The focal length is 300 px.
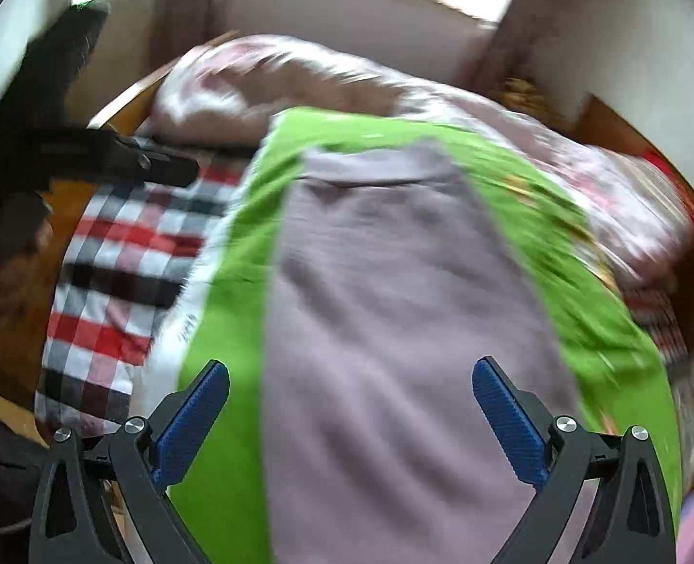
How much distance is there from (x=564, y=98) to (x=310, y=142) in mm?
2069

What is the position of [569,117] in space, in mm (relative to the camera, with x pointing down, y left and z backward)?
(-1051, -1415, -1298)

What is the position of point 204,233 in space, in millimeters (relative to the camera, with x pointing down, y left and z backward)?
(-73, 218, -418)

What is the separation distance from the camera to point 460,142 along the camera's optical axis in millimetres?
334

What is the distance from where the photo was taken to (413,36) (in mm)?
1348

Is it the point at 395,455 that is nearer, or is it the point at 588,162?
the point at 395,455

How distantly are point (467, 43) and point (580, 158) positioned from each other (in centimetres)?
114.4

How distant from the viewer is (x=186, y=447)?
0.070 metres

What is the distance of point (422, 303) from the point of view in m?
0.181

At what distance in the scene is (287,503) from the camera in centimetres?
10.7

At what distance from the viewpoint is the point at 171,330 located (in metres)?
0.156

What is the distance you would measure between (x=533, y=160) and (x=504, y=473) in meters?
1.080

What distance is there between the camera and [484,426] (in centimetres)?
14.0

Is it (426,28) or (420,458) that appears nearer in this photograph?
(420,458)

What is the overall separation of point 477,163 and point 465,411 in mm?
281

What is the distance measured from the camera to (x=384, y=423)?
0.135 metres

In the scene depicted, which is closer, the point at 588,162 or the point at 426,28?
the point at 588,162

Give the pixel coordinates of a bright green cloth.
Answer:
(235, 269)
